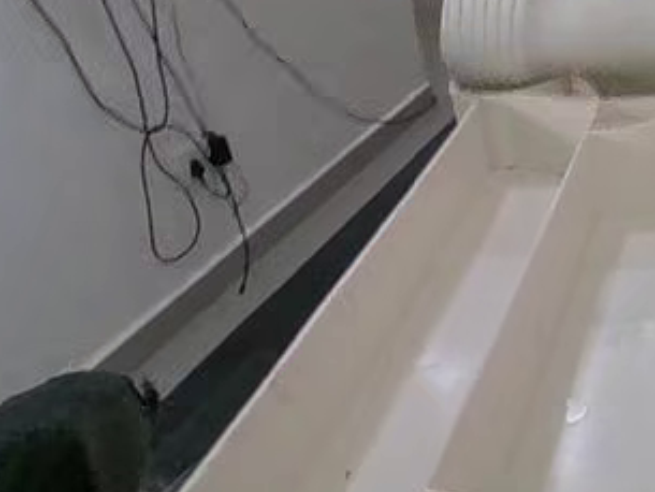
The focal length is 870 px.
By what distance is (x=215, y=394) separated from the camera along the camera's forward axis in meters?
0.277

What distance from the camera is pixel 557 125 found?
324mm

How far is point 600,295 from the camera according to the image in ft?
0.824

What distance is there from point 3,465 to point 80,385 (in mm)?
17

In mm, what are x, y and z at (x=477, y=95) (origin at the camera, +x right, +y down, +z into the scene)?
(61, -60, 357)

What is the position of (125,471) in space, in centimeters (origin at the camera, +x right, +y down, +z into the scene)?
(-2.0, 2.3, 8.8)

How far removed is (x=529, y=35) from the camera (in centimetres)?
35.5

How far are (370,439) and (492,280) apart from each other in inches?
2.93

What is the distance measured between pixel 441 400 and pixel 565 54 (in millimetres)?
180

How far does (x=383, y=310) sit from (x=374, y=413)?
0.035 m

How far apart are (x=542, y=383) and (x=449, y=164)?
0.386ft

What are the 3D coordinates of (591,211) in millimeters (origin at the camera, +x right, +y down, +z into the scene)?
(87, -11, 285)

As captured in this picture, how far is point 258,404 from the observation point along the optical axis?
20.2cm

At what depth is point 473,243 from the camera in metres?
0.291

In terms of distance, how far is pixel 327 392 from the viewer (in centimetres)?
22.4

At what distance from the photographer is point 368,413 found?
0.230m

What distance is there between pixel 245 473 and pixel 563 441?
0.244ft

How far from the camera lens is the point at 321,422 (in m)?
0.219
